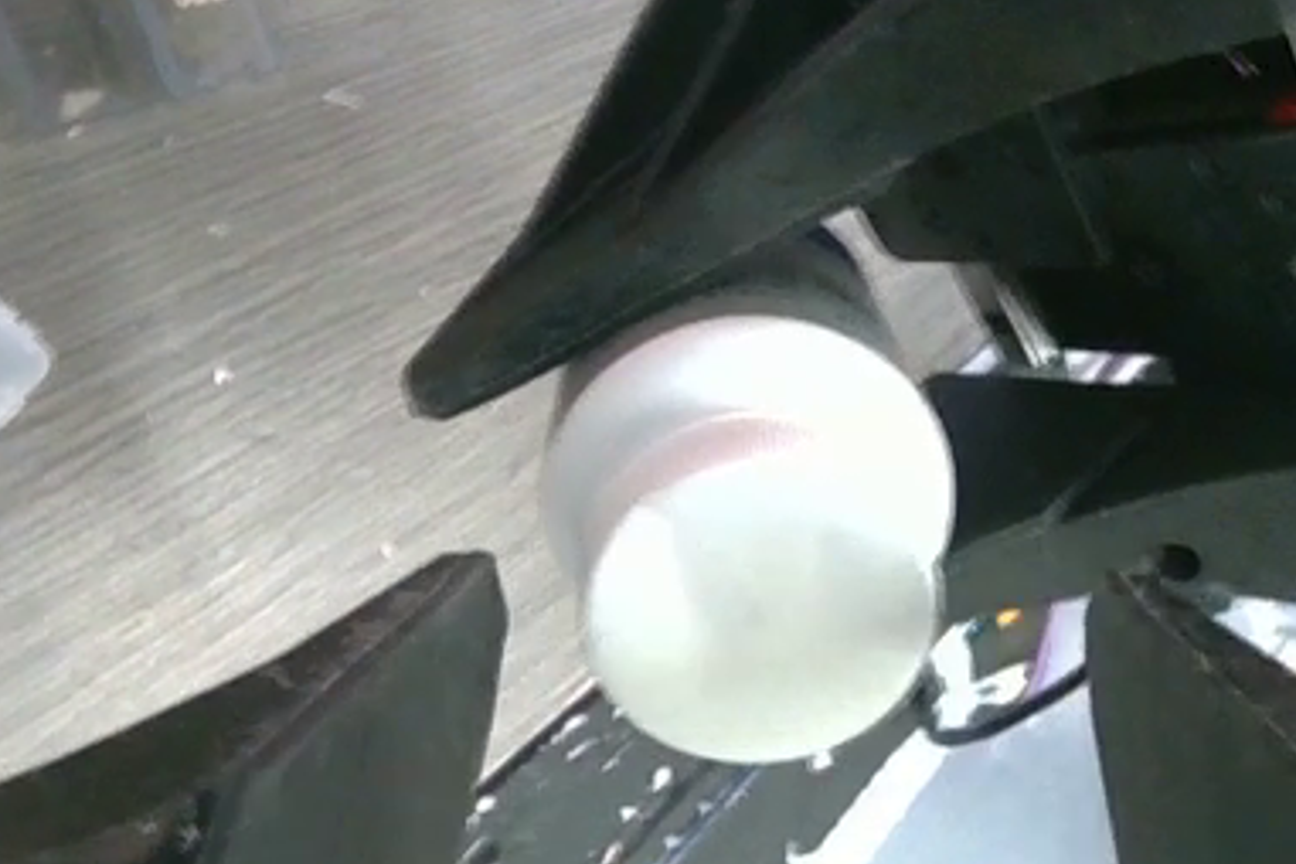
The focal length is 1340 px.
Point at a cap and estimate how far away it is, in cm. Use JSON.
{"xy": [750, 481], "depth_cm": 13.6}
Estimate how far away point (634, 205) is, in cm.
16.6
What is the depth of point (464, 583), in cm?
13.3
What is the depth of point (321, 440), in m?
0.322
